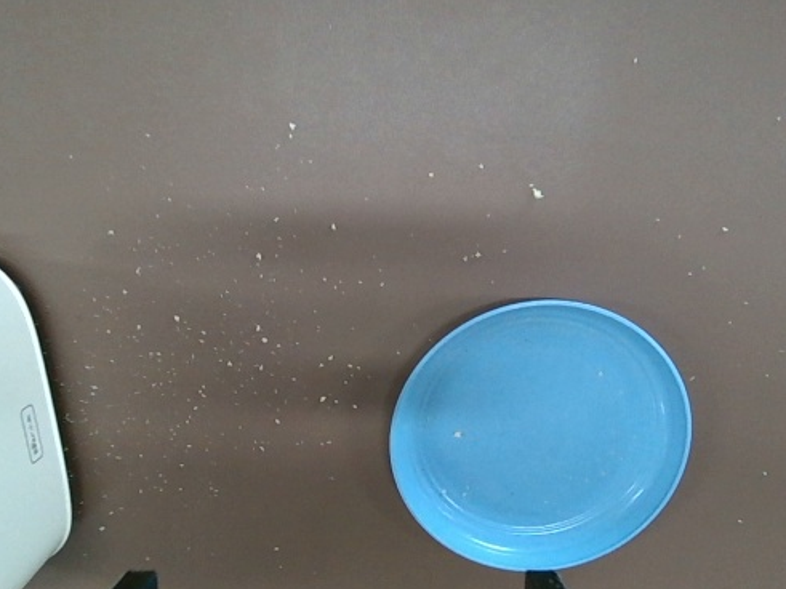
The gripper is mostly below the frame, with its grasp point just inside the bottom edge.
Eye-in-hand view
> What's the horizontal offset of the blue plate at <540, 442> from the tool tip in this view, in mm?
118 mm to the right.
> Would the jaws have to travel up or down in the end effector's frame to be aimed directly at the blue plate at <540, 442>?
Down.
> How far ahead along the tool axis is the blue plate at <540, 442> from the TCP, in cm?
26 cm.
